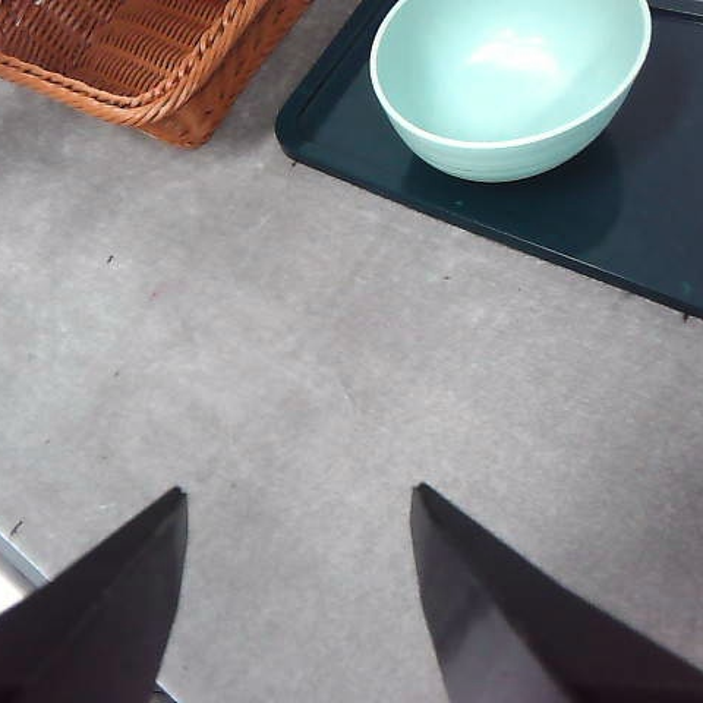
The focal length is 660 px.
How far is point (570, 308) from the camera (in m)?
0.299
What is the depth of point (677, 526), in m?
0.252
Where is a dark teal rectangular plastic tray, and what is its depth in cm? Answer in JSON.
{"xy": [646, 213], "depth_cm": 30.4}
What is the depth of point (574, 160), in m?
0.328
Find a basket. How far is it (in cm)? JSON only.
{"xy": [158, 91], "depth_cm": 34.3}
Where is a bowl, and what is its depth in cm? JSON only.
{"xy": [497, 88], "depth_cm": 35.2}
